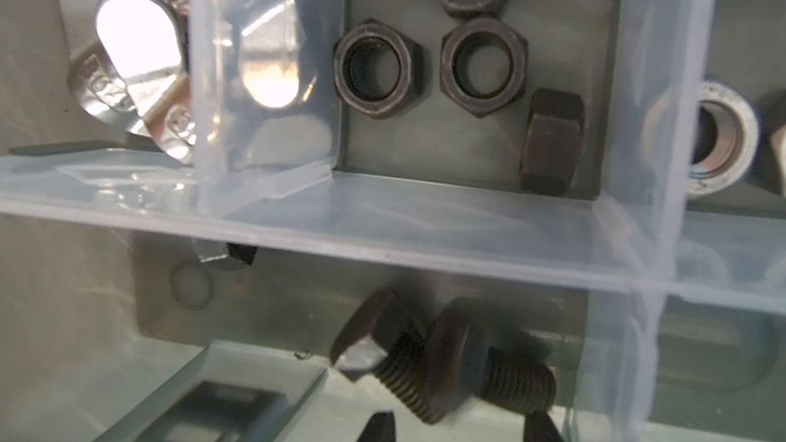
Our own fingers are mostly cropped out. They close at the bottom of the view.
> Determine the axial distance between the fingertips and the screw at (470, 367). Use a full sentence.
In the pointing direction, the distance still to close between the jaws and the screw at (470, 367) is 22 millimeters.
